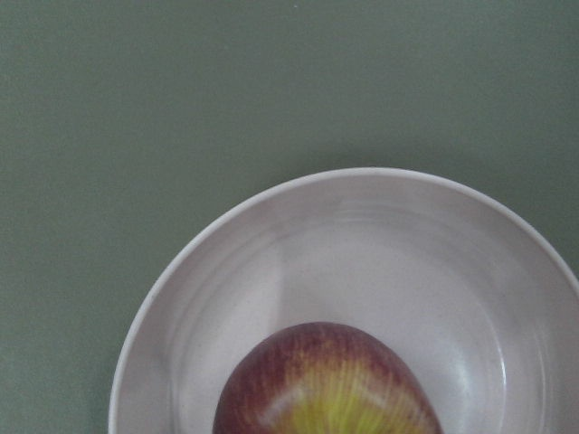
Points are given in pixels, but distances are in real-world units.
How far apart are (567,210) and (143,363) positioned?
201 mm

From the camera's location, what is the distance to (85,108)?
7.24 inches

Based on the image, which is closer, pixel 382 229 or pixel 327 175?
pixel 327 175

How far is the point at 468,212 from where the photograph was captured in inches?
6.78

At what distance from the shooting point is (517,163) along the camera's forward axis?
0.195m

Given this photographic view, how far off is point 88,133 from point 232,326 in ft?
0.347

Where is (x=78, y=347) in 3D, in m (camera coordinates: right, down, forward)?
(-0.093, 0.057, 0.185)

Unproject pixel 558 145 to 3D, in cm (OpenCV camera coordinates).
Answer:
(12.6, -3.5, 19.6)

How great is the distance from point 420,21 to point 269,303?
0.145 metres

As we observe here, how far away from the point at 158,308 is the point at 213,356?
0.120 feet

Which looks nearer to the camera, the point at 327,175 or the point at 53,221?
the point at 327,175

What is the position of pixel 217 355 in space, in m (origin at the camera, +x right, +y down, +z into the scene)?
(-0.032, 0.060, 0.185)

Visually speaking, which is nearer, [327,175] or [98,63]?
[327,175]

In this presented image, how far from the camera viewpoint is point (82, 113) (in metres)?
0.184

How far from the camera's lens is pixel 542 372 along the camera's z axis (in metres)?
0.185

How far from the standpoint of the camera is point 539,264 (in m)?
0.173

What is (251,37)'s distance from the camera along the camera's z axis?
18.7 centimetres

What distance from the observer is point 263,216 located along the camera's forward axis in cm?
16.8

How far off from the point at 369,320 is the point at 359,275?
21 millimetres

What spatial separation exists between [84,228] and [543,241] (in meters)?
0.192

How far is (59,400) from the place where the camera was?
18.5 cm
